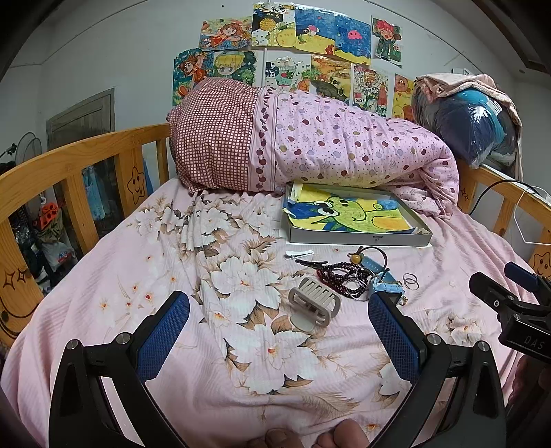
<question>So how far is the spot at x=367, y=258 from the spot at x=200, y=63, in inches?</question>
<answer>49.8 in.</answer>
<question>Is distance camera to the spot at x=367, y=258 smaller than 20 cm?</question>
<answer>No.</answer>
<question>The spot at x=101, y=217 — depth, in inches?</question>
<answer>46.9 in.</answer>
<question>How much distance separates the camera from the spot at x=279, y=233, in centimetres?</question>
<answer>42.8 cm.</answer>
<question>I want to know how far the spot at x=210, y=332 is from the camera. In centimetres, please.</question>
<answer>21.0 cm.</answer>
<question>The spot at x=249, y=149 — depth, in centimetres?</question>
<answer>50.3 cm.</answer>
